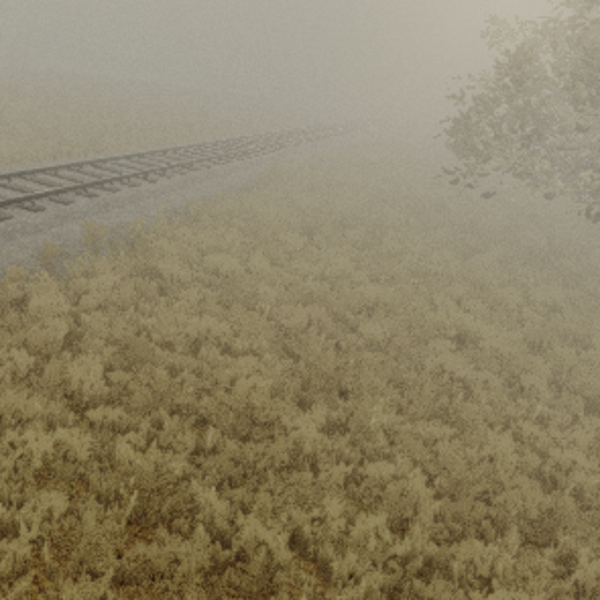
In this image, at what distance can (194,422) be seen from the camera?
781 centimetres

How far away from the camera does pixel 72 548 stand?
5704mm

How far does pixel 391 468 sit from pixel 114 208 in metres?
9.69

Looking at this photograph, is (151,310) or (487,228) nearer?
(151,310)

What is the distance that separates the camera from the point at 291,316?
459 inches

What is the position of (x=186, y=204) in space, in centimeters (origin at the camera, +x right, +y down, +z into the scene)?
(-313, -262, 1716)

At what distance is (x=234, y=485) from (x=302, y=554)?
100cm

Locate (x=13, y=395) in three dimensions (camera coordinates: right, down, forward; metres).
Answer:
(-3.22, 1.06, 7.05)

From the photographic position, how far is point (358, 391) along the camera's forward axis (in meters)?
9.65

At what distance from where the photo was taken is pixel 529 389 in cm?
1171

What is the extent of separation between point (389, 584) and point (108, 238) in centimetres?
902

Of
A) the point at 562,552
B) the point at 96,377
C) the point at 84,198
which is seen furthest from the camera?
the point at 84,198

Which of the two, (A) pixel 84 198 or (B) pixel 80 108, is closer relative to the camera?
(A) pixel 84 198

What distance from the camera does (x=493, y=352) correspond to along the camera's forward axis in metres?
12.0

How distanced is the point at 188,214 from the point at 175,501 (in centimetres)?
1092

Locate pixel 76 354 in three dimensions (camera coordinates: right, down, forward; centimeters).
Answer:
(-321, 76, 904)

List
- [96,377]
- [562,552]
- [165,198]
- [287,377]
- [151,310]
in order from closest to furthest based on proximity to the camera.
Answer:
[562,552], [96,377], [287,377], [151,310], [165,198]

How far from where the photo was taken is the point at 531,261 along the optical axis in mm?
19868

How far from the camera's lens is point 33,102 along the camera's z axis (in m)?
30.3

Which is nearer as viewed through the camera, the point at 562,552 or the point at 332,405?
the point at 562,552

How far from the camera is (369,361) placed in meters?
10.3

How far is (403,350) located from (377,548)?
4.92 meters
